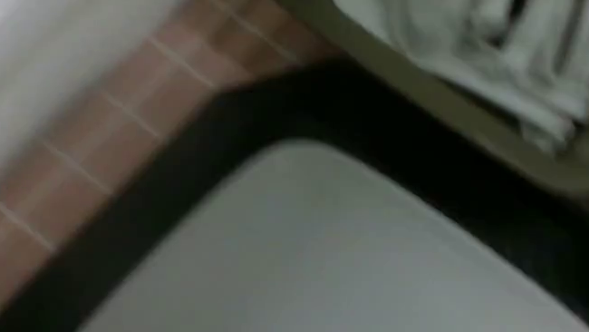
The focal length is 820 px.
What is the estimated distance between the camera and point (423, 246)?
402 millimetres

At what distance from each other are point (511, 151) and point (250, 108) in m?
0.145

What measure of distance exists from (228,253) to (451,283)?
0.363ft

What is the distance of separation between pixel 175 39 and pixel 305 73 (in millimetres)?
70

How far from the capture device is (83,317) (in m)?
0.406

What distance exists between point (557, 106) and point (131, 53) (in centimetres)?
21.7

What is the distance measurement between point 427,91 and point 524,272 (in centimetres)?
11.6

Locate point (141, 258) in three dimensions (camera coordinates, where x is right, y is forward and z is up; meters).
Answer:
(-0.074, 0.410, -0.045)

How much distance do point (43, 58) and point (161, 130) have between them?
4.32 inches

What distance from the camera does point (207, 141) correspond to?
0.420 meters

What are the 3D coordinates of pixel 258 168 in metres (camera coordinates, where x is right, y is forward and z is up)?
(-0.018, 0.415, -0.001)

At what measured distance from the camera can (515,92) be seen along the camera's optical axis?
392 millimetres

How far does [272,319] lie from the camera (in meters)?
0.400

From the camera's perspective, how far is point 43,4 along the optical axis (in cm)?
29.6

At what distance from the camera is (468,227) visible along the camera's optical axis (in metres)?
0.406

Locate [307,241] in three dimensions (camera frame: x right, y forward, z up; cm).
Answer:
(0.6, 40.7, -3.8)

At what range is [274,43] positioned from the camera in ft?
1.435

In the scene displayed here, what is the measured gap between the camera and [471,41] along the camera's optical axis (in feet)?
1.296
